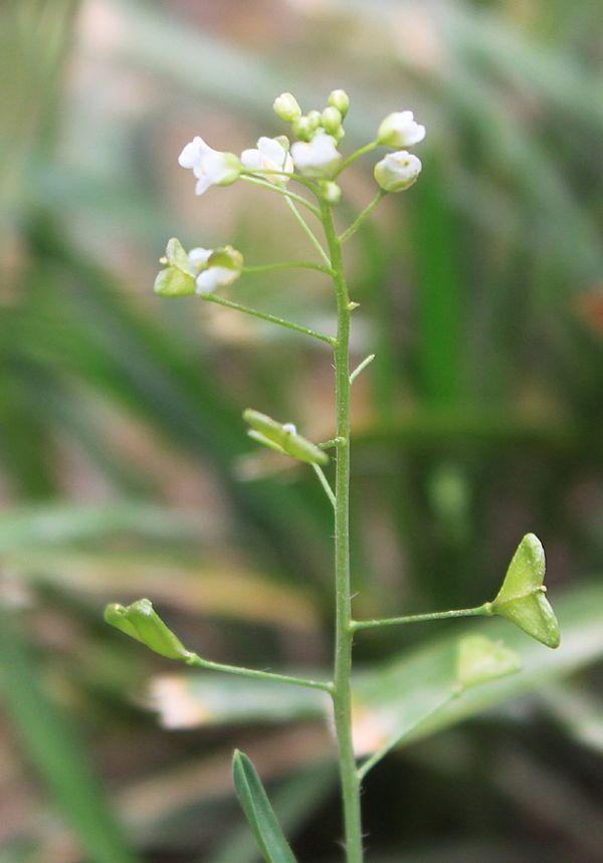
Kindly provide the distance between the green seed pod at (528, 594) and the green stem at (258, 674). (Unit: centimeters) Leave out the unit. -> 1.7
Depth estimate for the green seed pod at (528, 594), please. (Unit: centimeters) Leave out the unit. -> 9.3
